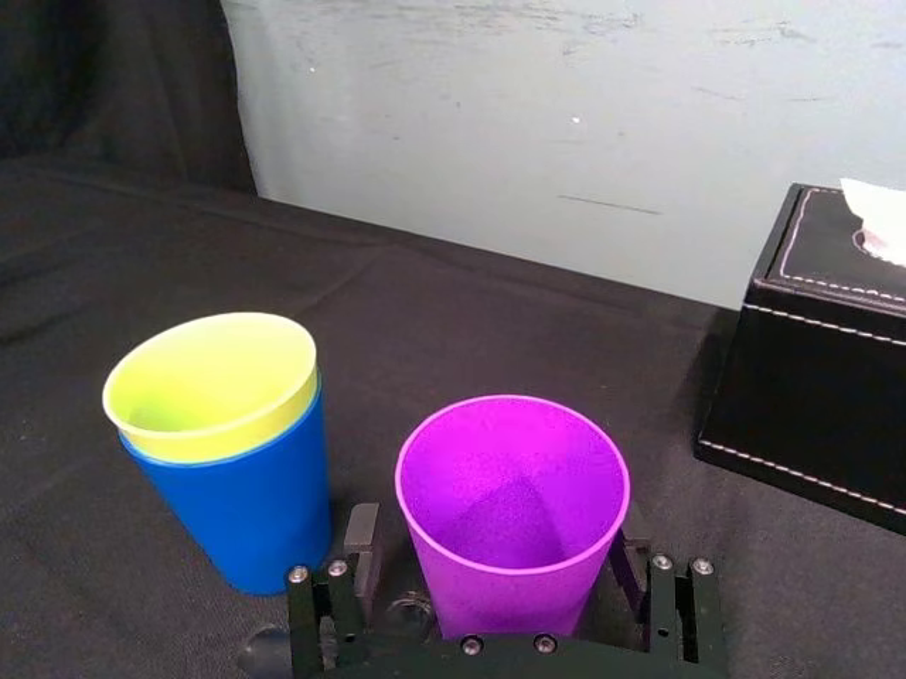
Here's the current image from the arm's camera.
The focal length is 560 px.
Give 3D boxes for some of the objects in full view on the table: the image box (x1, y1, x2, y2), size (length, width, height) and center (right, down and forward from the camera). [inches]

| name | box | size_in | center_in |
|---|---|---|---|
| blue plastic cup | [120, 383, 331, 596] | [2.1, 0.7, 3.2] | [-2.5, 2.5, 7.4] |

